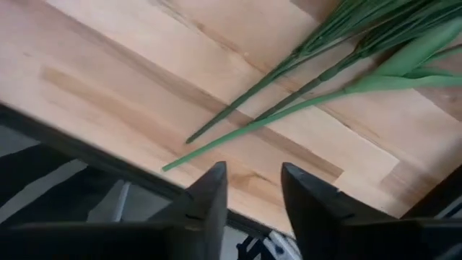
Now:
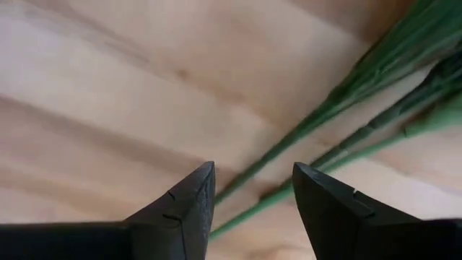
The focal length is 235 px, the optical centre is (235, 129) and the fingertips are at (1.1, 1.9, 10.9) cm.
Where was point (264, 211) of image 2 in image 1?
[238, 138]
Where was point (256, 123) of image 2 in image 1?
[243, 67]
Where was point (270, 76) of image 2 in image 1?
[255, 35]
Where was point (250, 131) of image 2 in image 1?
[239, 73]
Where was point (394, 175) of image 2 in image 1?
[338, 125]
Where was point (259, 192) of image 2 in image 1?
[238, 122]
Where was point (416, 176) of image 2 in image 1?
[354, 128]
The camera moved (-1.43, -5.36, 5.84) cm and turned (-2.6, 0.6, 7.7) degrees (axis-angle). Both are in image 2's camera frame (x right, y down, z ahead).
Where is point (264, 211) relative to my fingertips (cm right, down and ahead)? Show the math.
Match in image 1: (238, 138)
Lens distortion: small
Without the rotation = (238, 138) rotated by (2.6, -0.6, -7.7) degrees = (236, 127)
Shift in y = 127 − 211 = -84 px
Pixels from centre = 127 − 129 = -2 px
Depth = (focal length × move down − pixels from centre × move ahead) ÷ shift = (235 × (-5.36) − (-2) × 5.84) ÷ (-84) = (-1259.6 − (-11.68)) ÷ (-84) = -1247.92 ÷ (-84) = 14.9 cm
Right of the camera = (x − centre x) × depth ÷ focal length = (264 − 235) × 14.9 ÷ 235 = 1.8 cm
Down from the camera = (y − centre y) × depth ÷ focal length = (211 − 129) × 14.9 ÷ 235 = 5.2 cm
Offset = (right, down, depth) − fingertips = (1.8, 5.2, 14.9) − (1.1, 1.9, 10.9) = (0.7, 3.3, 4.0) cm
Between the fingers? no
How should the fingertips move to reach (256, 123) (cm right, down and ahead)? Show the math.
Match in image 1: (243, 67)
Lens distortion: small
Without the rotation = (243, 67) rotated by (2.6, -0.6, -7.7) degrees = (231, 55)
Shift in y = 55 − 123 = -68 px
Pixels from centre = 55 − 129 = -74 px
Depth = (focal length × move down − pixels from centre × move ahead) ÷ shift = (235 × (-5.36) − (-74) × 5.84) ÷ (-68) = (-1259.6 − (-432.16)) ÷ (-68) = -827.44 ÷ (-68) = 12.2 cm
Right of the camera = (x − centre x) × depth ÷ focal length = (256 − 235) × 12.2 ÷ 235 = 1.1 cm
Down from the camera = (y − centre y) × depth ÷ focal length = (123 − 129) × 12.2 ÷ 235 = -0.3 cm
Offset = (right, down, depth) − fingertips = (1.1, -0.3, 12.2) − (1.1, 1.9, 10.9) = (0.0, -2.2, 1.3) cm
Between the fingers? no
